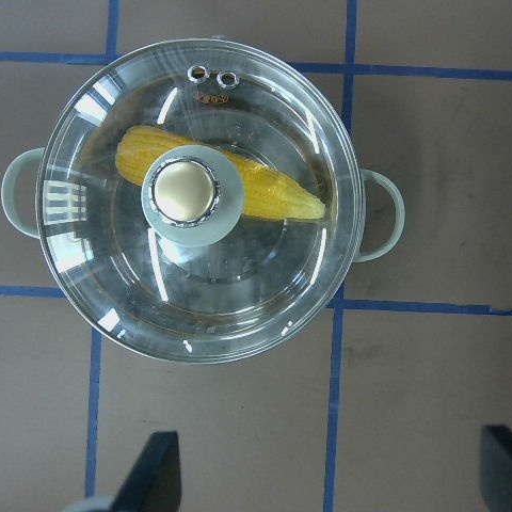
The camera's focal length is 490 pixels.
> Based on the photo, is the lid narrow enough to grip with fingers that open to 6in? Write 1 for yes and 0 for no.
0
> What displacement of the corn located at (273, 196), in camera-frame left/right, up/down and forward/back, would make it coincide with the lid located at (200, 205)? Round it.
left by 2in, then down by 1in, then back by 4in
